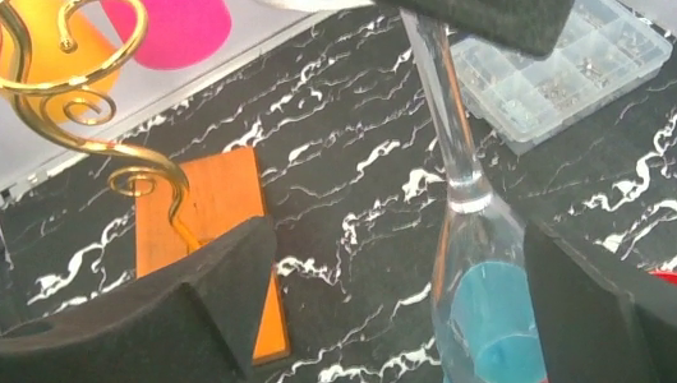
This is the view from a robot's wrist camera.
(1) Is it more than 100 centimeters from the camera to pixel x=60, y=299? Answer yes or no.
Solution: No
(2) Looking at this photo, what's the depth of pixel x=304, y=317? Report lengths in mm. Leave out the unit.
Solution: 494
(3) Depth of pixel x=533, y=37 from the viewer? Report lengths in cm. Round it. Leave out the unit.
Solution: 8
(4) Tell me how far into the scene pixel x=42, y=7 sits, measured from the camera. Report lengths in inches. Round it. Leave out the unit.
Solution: 15
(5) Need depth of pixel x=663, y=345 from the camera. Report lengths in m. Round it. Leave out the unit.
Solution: 0.07
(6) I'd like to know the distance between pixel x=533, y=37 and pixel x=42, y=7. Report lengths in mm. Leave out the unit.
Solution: 394
